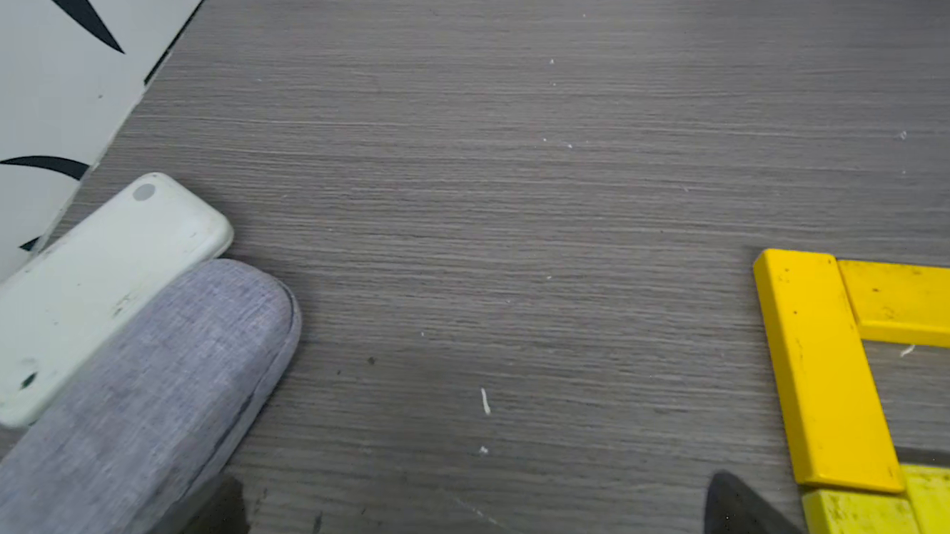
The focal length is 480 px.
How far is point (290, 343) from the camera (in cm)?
20.4
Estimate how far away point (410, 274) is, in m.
0.237
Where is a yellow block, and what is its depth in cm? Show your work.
Position in the image: (842, 451)
Opposite edges: (777, 386), (867, 361)
Apparent size = sqrt((867 - 777)^2 + (386 - 361)^2) = 93 px
Actual size: about 3.5 cm
Depth = focal length * actual size / apparent size = 480 * 3.5 / 93 = 18.1 cm
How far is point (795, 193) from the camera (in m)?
0.253
